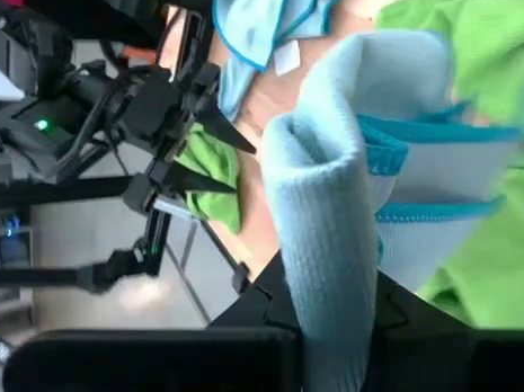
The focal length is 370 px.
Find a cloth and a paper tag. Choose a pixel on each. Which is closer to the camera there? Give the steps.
Cloth: at (374, 139), depth ~ 10.0 cm
Paper tag: at (286, 55), depth ~ 48.5 cm
Comparison: 10.0 < 48.5
Closer to the camera: cloth
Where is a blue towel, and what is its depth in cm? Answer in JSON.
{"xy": [264, 16], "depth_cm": 46.1}
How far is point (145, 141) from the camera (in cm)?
35.9
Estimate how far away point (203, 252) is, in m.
2.473
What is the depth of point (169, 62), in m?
0.721
